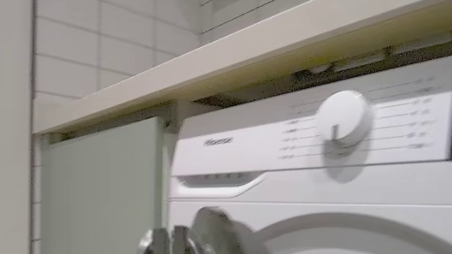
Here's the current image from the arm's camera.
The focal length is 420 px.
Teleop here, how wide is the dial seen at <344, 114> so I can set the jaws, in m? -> 0.057
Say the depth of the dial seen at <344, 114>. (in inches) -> 17.2
